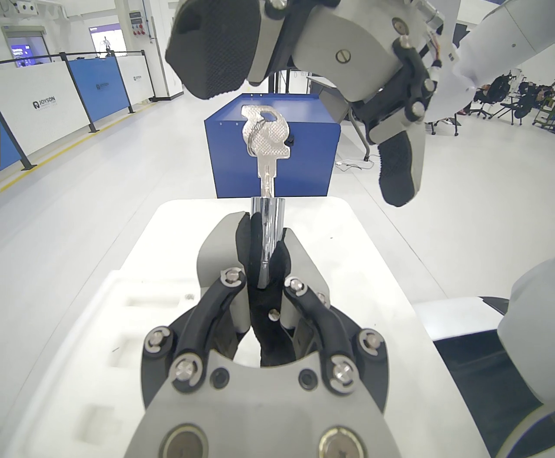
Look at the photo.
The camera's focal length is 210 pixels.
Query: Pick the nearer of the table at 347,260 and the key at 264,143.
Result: the key
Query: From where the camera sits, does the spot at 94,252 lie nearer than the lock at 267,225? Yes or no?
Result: no
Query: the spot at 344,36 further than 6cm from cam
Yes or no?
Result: yes
